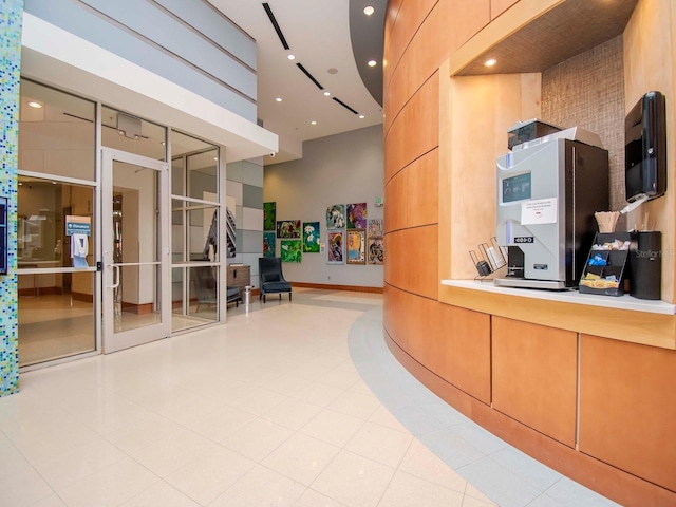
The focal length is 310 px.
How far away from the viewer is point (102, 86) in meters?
3.68

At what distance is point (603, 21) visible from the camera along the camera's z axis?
2.05m

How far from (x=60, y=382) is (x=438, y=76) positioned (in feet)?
16.0

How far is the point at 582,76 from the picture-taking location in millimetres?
2426

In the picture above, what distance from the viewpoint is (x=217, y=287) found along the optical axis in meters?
6.07

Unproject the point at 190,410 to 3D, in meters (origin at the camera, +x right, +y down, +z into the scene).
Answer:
(-1.26, 1.35, 2.66)

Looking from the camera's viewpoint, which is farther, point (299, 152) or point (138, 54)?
point (299, 152)

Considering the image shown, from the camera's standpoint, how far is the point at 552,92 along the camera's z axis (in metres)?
2.64

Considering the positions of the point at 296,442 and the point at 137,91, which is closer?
the point at 296,442

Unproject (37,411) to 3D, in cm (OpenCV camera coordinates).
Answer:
(-257, 135, 265)

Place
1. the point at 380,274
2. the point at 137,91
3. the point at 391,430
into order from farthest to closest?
1. the point at 380,274
2. the point at 137,91
3. the point at 391,430

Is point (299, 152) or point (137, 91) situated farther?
point (299, 152)

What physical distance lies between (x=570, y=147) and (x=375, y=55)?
5.71 metres

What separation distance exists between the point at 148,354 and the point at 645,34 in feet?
18.3

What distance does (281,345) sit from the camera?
15.0 feet

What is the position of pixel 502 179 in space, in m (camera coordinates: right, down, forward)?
(1.22, -0.55, 2.30)

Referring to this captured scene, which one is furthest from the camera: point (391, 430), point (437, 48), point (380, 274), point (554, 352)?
point (380, 274)

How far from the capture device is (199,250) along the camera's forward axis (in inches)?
232

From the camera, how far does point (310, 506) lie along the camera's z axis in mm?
1625

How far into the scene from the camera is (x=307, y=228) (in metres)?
11.4

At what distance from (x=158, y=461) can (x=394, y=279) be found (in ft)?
9.76

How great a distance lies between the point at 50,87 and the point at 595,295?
18.8ft

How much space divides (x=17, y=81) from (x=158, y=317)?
3375mm
